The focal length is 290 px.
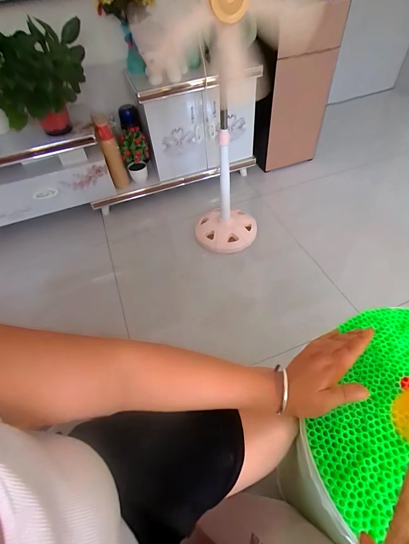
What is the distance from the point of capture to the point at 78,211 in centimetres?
144.5

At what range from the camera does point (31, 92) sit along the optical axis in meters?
0.938

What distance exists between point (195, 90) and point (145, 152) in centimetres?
33.2

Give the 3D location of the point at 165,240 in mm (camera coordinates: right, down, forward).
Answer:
(-213, -171, 1599)

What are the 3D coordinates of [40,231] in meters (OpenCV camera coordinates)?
(-0.830, -0.207, 1.470)

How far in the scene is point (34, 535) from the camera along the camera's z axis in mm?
217

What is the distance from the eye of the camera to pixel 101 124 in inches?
47.58

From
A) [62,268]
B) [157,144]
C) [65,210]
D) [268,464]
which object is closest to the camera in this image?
[268,464]

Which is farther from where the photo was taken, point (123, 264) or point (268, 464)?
point (123, 264)

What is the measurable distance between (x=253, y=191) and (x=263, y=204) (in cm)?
8.9

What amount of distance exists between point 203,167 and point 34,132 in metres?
0.732

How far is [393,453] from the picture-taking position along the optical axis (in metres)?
0.345

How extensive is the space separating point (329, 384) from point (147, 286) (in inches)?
56.62

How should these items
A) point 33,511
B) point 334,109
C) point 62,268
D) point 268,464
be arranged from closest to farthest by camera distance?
point 33,511, point 268,464, point 62,268, point 334,109

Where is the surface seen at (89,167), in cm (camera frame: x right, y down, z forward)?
(-50.2, -45.9, 127.4)

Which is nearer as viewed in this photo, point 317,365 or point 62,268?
point 317,365

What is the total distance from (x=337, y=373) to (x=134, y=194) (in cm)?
128.6

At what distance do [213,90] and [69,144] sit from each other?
0.623 m

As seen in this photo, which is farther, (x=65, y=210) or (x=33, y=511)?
(x=65, y=210)

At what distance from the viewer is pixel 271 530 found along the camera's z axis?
0.488 metres

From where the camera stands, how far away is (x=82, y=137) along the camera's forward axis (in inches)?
45.07

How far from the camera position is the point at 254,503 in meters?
0.572

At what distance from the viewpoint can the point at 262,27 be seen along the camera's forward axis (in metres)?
1.019
